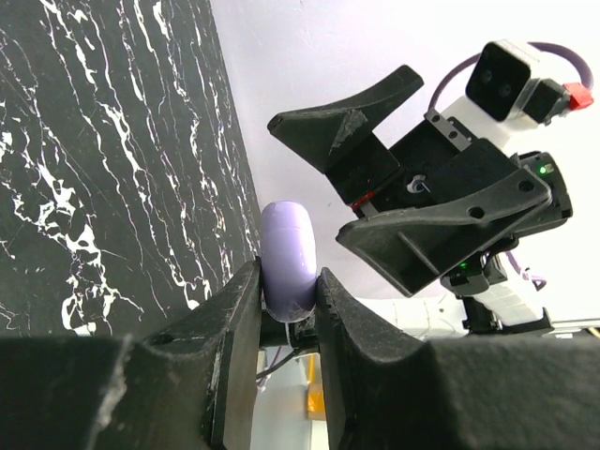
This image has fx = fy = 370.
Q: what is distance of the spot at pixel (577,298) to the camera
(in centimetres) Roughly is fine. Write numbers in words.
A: Eighty-three centimetres.
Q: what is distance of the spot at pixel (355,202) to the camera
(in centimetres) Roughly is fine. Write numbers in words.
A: Twenty-eight centimetres.
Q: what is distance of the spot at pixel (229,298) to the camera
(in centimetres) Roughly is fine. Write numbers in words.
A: Ten centimetres.
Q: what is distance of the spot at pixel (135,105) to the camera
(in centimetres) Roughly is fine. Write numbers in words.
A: Thirty-five centimetres.
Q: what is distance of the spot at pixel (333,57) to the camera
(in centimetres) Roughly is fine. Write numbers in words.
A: Sixty-seven centimetres.
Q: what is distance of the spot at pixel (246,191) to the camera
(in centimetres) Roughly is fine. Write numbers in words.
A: Sixty-nine centimetres.
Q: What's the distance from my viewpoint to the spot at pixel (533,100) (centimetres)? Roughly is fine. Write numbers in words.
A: Twenty-four centimetres.
